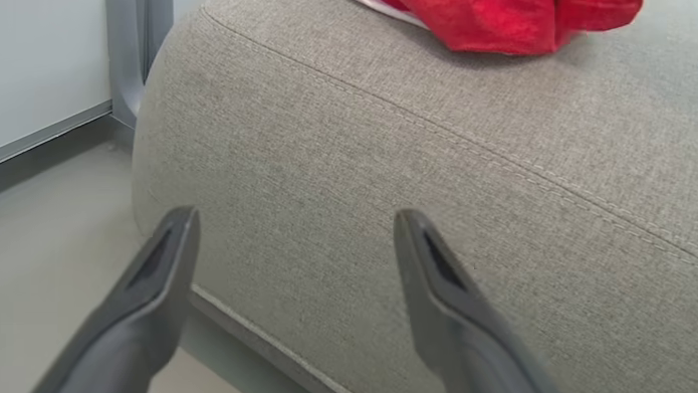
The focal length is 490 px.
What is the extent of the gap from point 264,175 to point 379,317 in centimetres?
11.4

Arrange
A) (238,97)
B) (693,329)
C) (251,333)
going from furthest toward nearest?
(251,333) → (238,97) → (693,329)

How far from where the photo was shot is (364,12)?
32.3cm

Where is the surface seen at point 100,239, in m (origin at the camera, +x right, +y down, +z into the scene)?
(-0.287, 0.050, 0.539)

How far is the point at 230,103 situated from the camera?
1.009 feet

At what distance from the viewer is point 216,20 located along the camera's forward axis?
32.4 cm

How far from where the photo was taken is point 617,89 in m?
0.312

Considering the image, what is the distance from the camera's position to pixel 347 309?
12.68 inches

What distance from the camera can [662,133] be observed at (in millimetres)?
293

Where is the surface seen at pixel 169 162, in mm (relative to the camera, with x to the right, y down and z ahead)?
(-130, -25, 343)

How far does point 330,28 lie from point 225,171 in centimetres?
11.4

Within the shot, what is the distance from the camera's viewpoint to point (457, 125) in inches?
11.06

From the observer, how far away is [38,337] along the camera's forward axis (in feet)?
1.412

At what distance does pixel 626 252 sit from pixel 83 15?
0.554 meters

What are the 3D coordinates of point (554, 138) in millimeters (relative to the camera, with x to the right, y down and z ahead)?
(109, -31, 279)

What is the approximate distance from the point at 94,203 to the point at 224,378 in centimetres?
28.0

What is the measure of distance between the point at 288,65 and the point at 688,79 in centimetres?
26.3

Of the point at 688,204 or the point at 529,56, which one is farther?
the point at 529,56

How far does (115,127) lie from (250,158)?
47.8cm

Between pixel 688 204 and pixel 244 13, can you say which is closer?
pixel 688 204

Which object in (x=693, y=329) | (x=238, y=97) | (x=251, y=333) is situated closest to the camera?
(x=693, y=329)

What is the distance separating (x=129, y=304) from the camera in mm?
76
